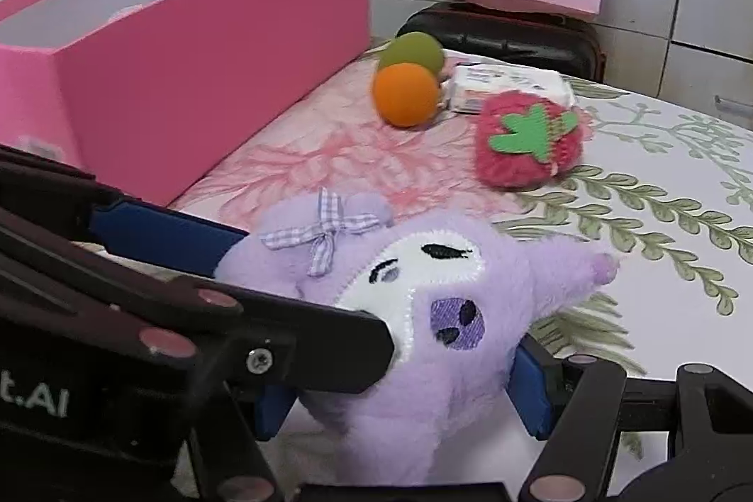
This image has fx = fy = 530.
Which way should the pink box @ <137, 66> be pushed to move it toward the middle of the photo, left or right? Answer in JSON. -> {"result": "right"}
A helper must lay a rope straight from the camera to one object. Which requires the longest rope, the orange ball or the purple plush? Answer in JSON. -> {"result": "the orange ball"}
